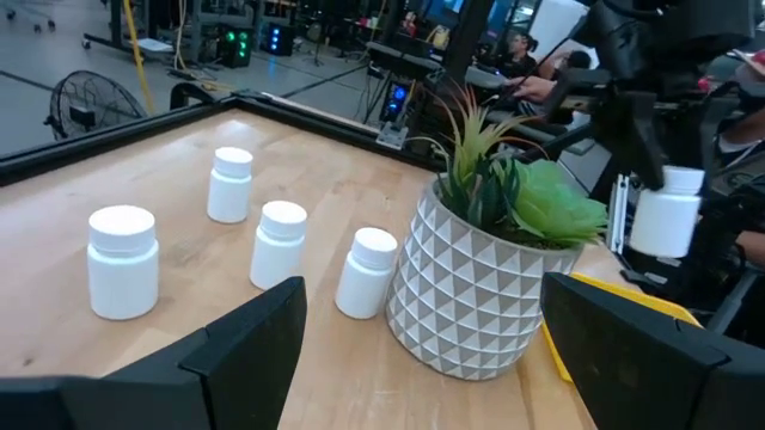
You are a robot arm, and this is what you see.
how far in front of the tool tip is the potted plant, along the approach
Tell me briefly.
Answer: Estimated 14 centimeters.
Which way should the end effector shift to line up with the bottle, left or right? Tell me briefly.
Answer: Right.
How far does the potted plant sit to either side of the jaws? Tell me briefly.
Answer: It's 5 centimeters right.
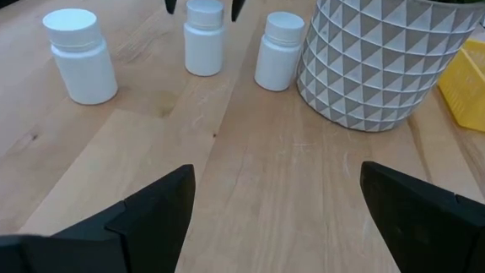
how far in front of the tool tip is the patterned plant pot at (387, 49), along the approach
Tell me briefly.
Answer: Estimated 11 centimeters.
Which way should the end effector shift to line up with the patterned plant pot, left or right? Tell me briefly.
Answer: Right.
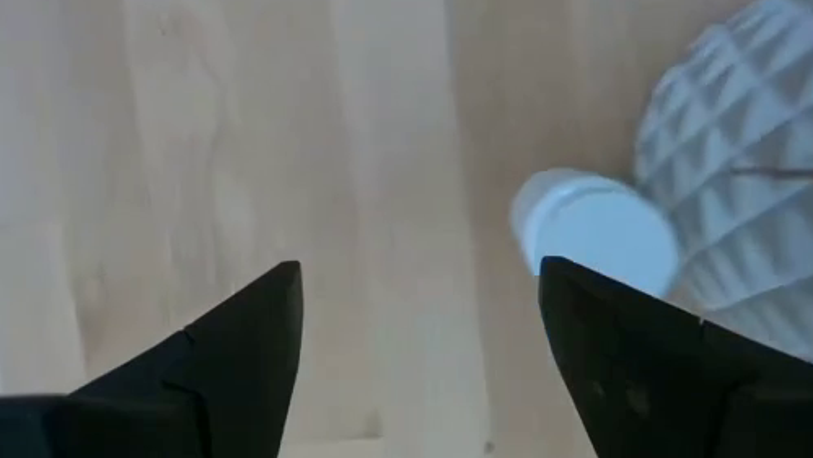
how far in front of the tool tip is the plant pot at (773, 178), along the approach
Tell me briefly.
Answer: Estimated 1 centimeter.
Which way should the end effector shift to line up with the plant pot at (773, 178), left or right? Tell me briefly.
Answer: Right.
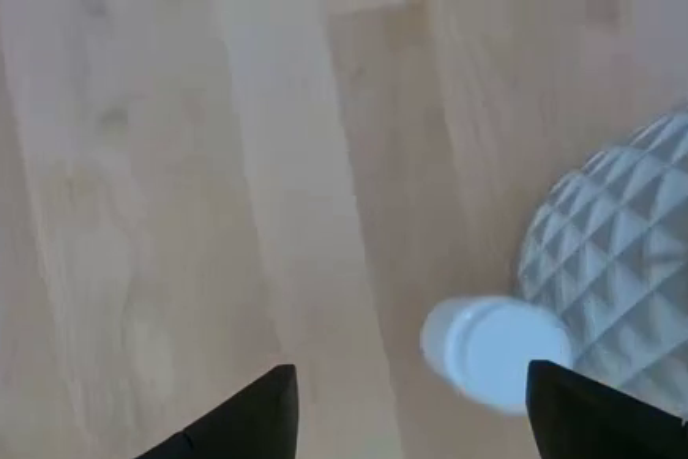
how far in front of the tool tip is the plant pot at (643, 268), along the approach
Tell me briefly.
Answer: Estimated 4 centimeters.
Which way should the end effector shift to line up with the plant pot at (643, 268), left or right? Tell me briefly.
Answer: Right.
